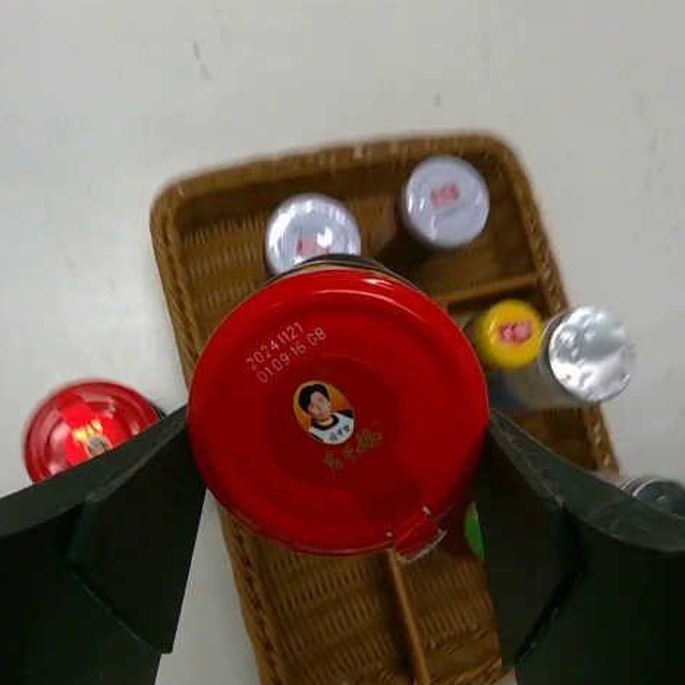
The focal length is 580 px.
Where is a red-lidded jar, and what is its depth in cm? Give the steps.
Pixel: (338, 414)
Opposite edges: (207, 343), (471, 475)
Span in pixels = √((471 - 207)² + (475 - 343)²) = 295 px
True span ≈ 6.4 cm
Depth = focal length · true span / span in pixels = 580 · 6.4 / 295 = 12.6 cm
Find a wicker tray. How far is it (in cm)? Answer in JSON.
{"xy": [364, 628], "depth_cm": 43.0}
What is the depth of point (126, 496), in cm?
9.7
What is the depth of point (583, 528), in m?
0.072
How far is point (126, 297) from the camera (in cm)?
43.2
